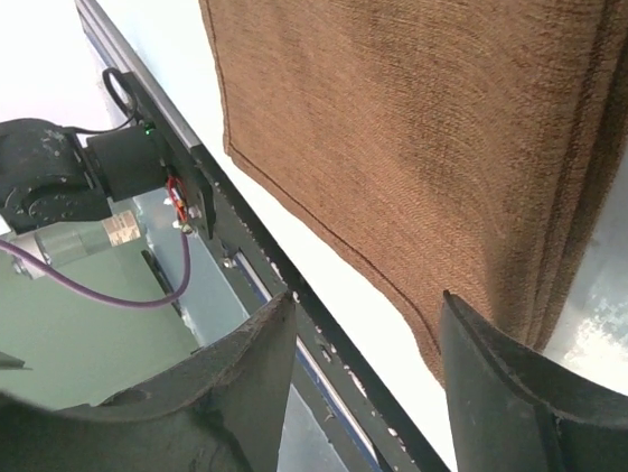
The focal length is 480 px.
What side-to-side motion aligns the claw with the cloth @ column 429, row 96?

right: 19 millimetres

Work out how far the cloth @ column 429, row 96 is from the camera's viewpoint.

143 millimetres

